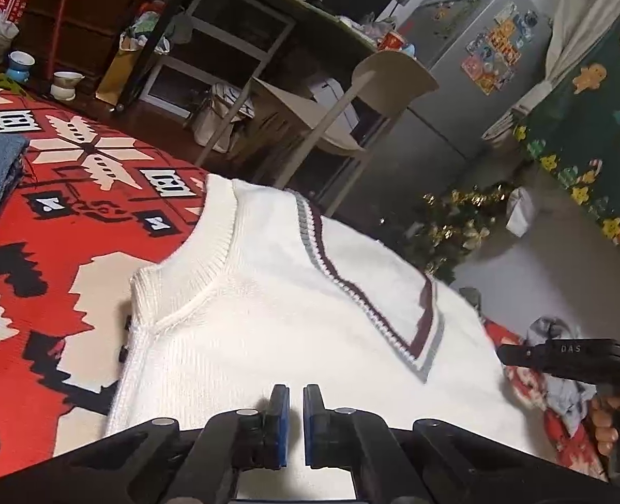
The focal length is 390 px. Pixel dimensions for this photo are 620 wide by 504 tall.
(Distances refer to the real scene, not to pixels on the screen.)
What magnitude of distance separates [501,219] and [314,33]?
3.694 ft

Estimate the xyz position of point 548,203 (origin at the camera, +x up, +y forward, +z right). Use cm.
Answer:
(22.2, 131.7, 94.4)

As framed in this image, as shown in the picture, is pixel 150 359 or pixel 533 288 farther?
pixel 533 288

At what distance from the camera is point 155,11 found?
1.25m

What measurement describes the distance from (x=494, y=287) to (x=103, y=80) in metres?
1.82

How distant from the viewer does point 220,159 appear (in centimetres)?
156.7

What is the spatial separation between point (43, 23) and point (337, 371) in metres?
1.69

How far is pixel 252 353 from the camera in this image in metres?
0.18

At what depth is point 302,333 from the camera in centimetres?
21.6

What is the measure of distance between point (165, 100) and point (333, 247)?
5.290 feet

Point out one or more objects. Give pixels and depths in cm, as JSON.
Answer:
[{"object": "red patterned blanket", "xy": [5, 275], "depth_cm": 13.0}, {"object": "cream knit vest", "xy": [278, 316], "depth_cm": 21.3}]

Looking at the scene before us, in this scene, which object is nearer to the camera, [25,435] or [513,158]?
[25,435]

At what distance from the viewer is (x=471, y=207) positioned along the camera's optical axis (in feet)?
5.08

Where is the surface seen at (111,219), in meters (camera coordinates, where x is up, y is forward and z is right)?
(0.022, 0.199, -0.112)

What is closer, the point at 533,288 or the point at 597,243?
the point at 597,243

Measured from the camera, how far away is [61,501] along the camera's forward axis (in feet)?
0.15

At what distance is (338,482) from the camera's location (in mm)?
149

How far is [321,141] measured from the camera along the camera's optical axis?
105.3 centimetres
